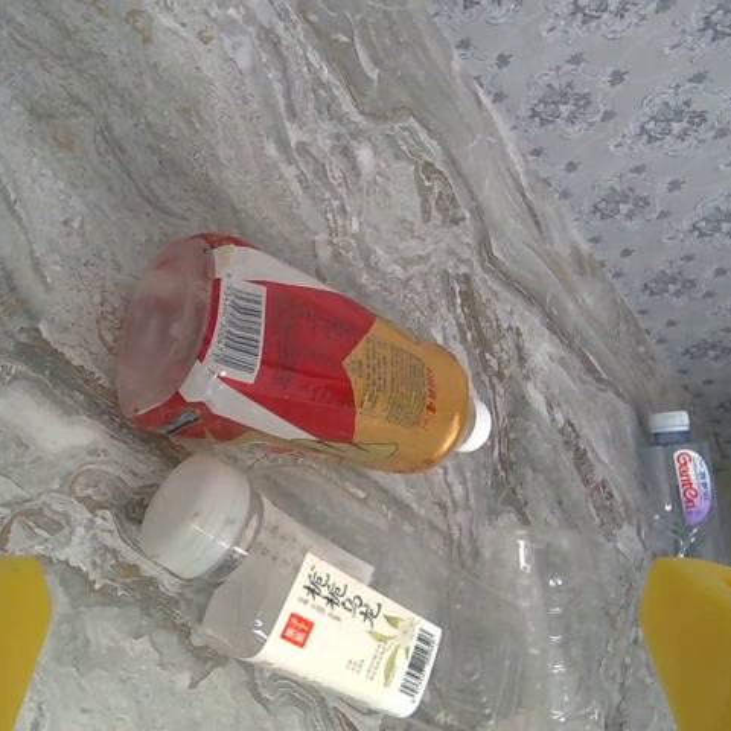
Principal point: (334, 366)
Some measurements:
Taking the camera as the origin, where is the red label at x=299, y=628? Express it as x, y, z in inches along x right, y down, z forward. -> (-0.5, 3.5, 8.1)
